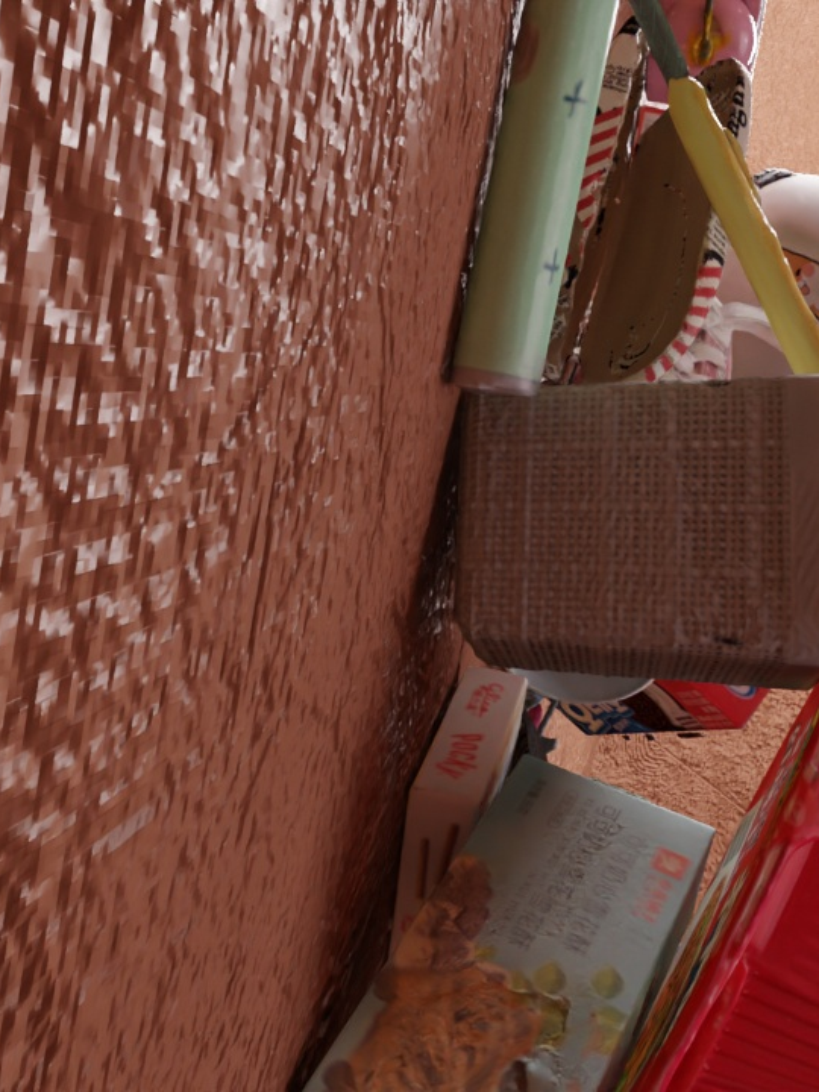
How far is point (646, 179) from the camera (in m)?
0.499
